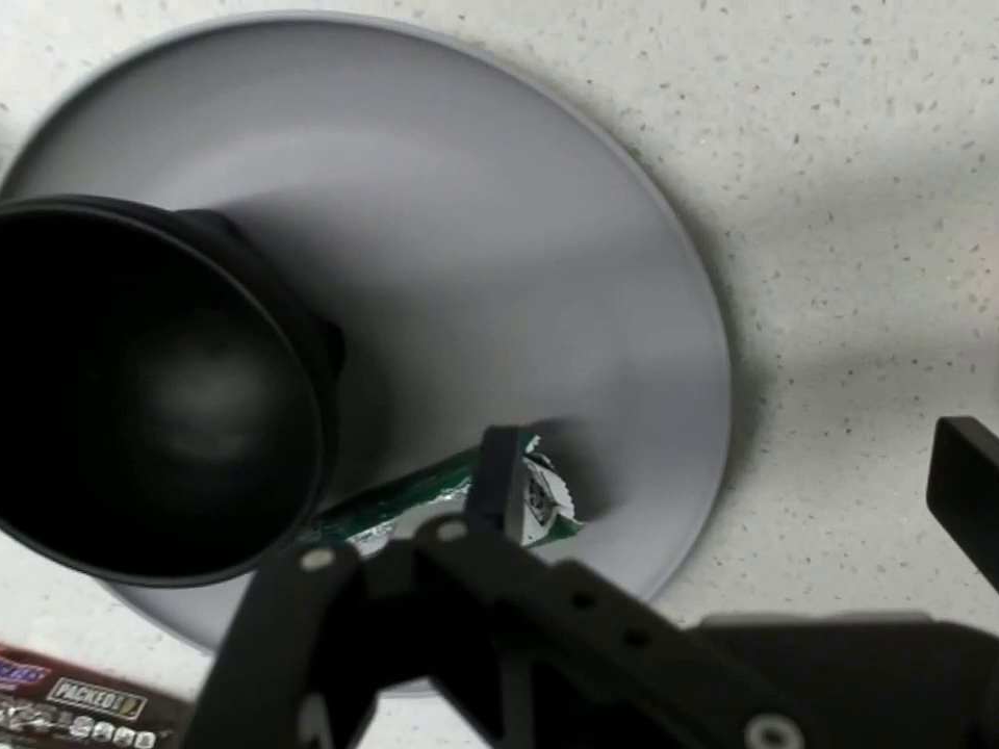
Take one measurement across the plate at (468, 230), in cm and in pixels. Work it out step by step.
Physical size ≈ 23.7 cm
Opposite edges: (147, 45), (710, 507)
Apparent size = sqrt((710 - 147)^2 + (507 - 45)^2) = 728 px
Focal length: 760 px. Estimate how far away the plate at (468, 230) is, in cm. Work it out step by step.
Depth = focal length * physical size / apparent size = 760 * 23.7 / 728 = 24.7 cm
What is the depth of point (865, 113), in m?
0.244
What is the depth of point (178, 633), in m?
0.312
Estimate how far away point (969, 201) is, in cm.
25.5
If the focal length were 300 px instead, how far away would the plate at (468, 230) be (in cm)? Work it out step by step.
Depth = focal length * physical size / apparent size = 300 * 23.7 / 728 = 9.8 cm
